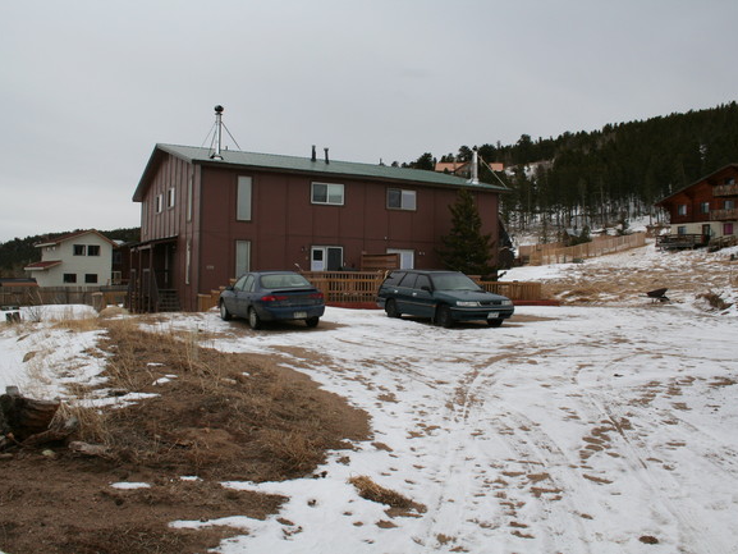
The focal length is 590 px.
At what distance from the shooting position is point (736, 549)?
379 cm

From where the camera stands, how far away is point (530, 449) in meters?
5.71

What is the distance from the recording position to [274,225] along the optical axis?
27.1m

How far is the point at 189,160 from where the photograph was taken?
83.5 ft

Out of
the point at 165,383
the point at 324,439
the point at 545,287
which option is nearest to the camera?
the point at 324,439

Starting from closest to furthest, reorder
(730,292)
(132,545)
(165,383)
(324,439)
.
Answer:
(132,545) < (324,439) < (165,383) < (730,292)

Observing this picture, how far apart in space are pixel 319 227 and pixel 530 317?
1278 cm

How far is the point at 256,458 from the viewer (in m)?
5.08

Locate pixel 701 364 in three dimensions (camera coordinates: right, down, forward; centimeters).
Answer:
(559, 146, 998)

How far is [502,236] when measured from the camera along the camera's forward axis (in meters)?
56.6

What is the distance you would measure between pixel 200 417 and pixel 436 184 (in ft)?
86.4

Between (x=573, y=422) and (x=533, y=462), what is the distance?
149 cm

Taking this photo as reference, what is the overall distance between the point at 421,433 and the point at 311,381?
7.88 feet

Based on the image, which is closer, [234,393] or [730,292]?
[234,393]

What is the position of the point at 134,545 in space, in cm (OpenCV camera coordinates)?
(-134, 153, 339)

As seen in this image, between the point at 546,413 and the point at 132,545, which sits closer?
the point at 132,545

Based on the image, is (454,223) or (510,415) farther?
(454,223)

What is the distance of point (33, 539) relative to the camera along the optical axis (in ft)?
11.0

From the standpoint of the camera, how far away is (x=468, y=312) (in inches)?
589

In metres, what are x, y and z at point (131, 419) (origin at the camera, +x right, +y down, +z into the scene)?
(-2.22, 1.32, 5.54)

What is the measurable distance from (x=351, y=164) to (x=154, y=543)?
101ft

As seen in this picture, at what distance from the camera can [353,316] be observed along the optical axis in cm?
1733

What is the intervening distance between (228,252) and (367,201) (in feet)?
24.0
